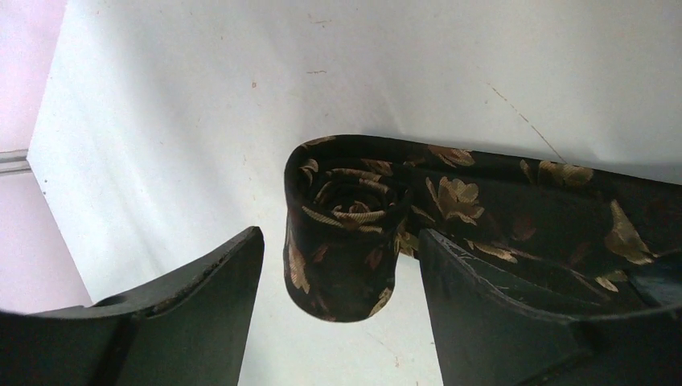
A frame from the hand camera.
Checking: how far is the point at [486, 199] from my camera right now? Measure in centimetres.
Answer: 16.6
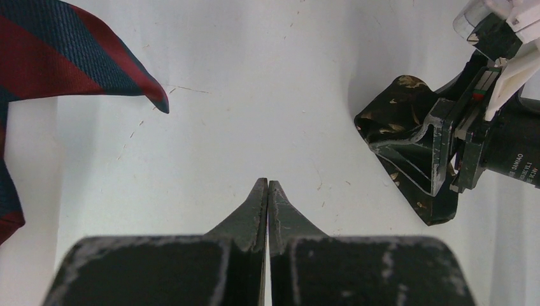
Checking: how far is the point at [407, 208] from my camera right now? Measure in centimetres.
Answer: 32.9
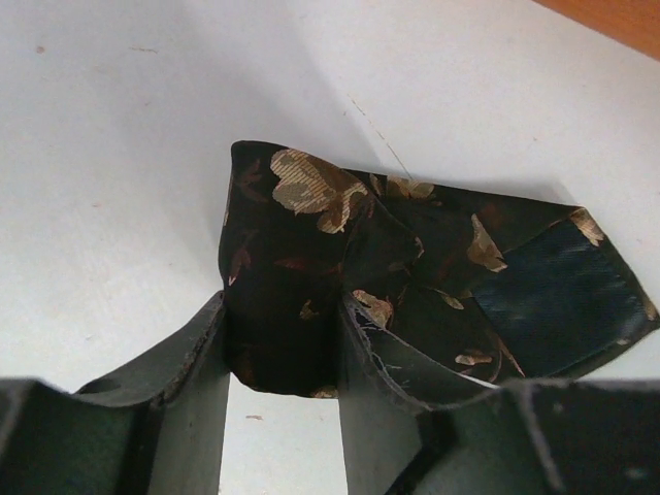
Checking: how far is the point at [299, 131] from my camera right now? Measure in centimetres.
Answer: 20.2
